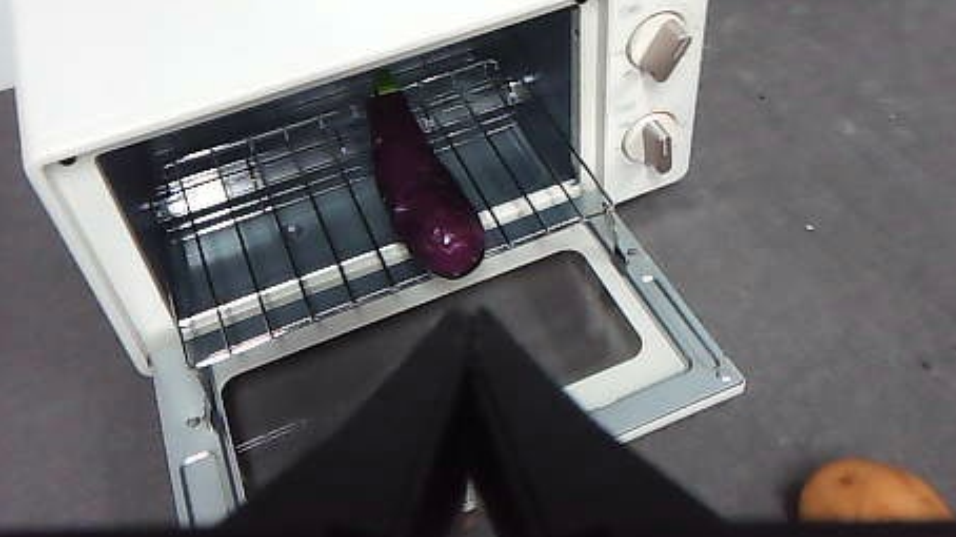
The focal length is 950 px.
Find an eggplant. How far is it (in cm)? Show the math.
Pixel: (424, 194)
Opposite edges: (384, 200), (444, 164)
Span in pixels = sqrt((444 - 384)^2 + (200 - 164)^2) = 70 px
Physical span: about 4.0 cm
Distance = focal length * physical span / span in pixels = 950 * 4.0 / 70 = 54.3 cm
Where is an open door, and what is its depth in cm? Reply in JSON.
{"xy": [636, 384], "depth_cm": 50.5}
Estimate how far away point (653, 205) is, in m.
0.655
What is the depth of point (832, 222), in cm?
63.2
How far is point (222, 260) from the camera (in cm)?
60.4
